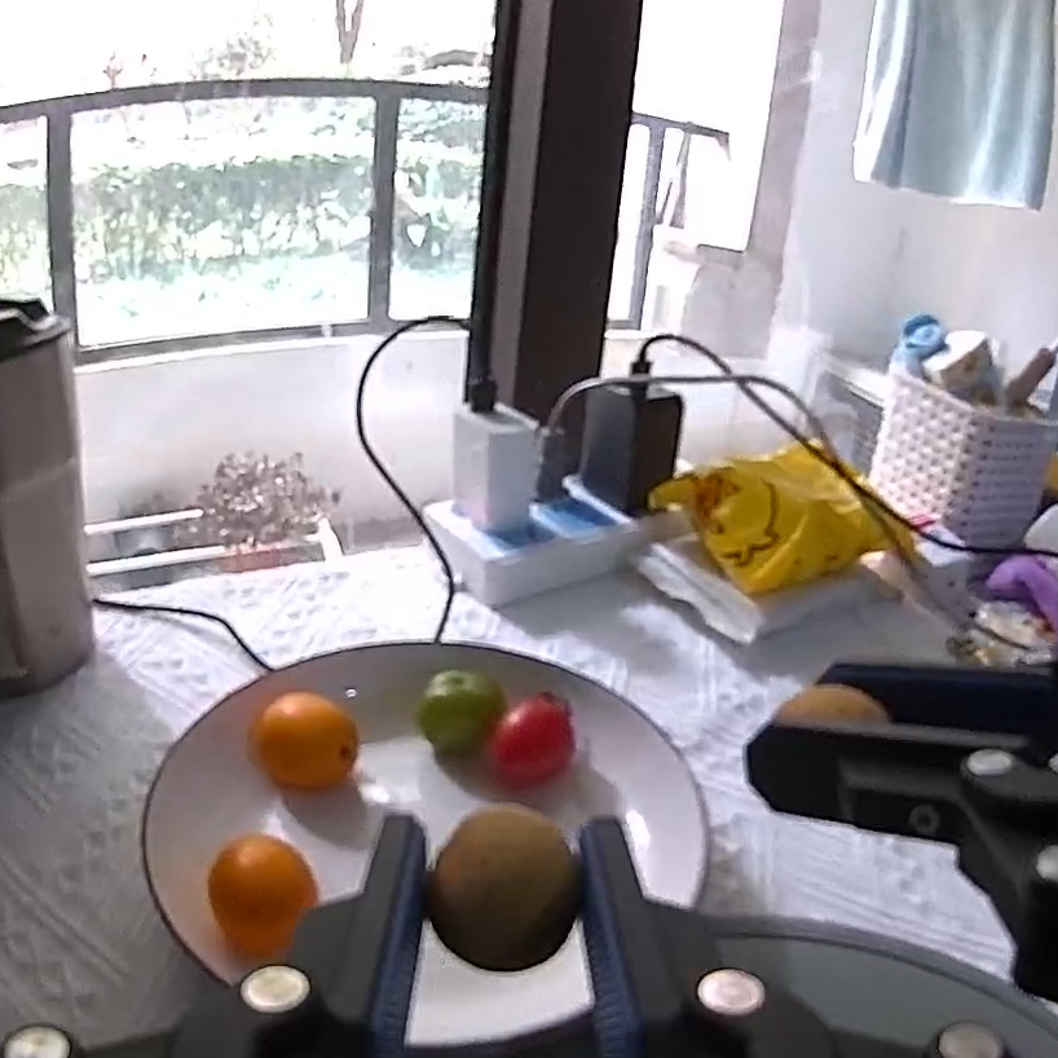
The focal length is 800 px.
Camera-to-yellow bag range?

Approx. 14.5in

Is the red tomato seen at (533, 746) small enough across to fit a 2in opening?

Yes

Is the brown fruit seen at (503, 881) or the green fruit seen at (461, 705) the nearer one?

The brown fruit

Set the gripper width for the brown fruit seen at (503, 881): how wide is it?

Approx. 0.9in

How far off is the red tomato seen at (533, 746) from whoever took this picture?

Approx. 10.6in

